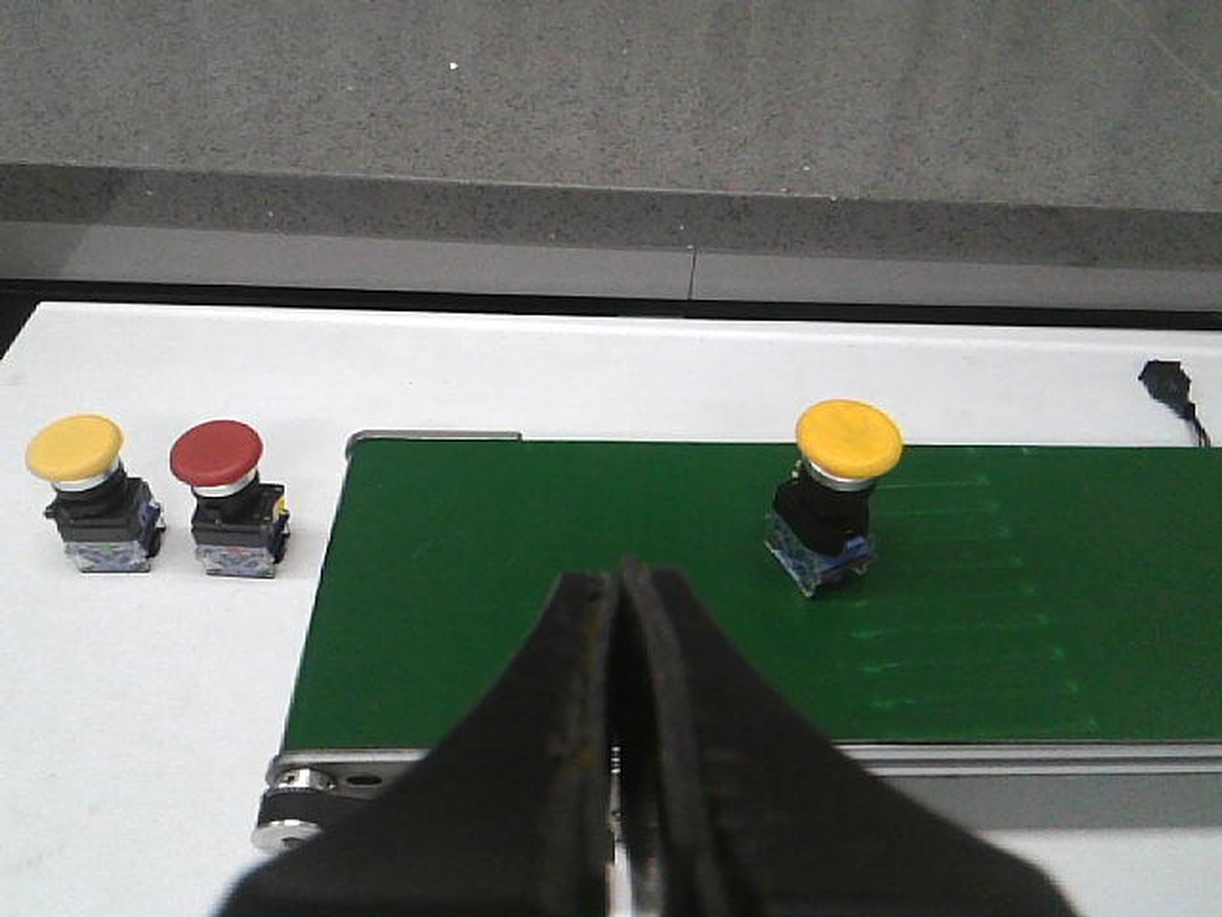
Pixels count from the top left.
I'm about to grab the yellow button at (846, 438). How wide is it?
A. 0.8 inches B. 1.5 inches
B. 1.5 inches
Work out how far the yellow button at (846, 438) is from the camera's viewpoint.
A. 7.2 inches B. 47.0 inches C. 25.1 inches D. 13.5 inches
D. 13.5 inches
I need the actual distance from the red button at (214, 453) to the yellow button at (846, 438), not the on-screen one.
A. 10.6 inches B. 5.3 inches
A. 10.6 inches
